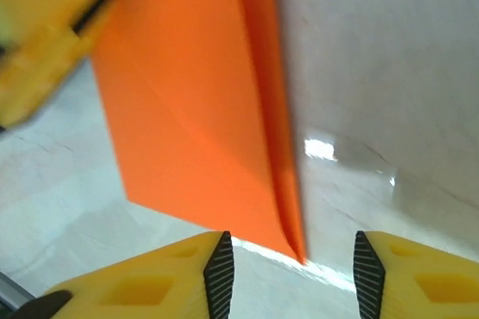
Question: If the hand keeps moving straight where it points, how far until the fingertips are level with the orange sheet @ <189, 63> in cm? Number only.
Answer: 5.1

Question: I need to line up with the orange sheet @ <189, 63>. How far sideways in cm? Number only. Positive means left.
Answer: +3.4

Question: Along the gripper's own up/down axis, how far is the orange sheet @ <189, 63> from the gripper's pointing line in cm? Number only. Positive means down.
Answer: -3.0

